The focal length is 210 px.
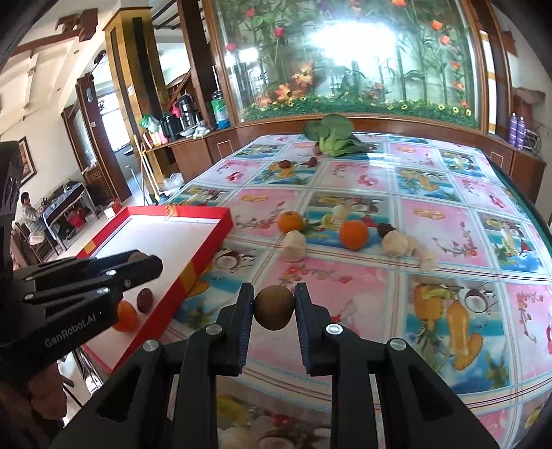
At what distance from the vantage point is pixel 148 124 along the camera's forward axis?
1.51 meters

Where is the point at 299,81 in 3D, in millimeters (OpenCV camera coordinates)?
(166, -962, 1087)

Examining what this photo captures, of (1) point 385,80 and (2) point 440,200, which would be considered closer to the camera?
(2) point 440,200

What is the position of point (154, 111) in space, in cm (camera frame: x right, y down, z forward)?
(-119.4, -122.0, 161.8)

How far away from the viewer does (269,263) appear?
23.6 centimetres

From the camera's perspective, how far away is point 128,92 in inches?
53.95

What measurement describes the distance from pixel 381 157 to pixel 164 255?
1.583ft

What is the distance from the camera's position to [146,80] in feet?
4.66

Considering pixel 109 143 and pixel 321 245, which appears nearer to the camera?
pixel 321 245

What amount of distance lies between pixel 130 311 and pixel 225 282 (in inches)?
4.31

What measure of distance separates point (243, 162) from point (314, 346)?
51.8cm

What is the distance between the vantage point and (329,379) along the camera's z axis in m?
0.12

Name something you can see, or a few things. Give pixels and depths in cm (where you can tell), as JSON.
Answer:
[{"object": "person", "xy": [29, 211]}, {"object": "dark fruit", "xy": [144, 299], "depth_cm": 19.1}, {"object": "tray", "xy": [204, 255], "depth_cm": 23.9}]

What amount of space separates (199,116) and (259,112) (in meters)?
0.60

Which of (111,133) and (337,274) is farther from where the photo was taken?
(111,133)

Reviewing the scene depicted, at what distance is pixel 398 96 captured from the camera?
36.63 inches

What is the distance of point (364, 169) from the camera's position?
387 millimetres

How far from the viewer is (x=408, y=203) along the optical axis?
272 millimetres
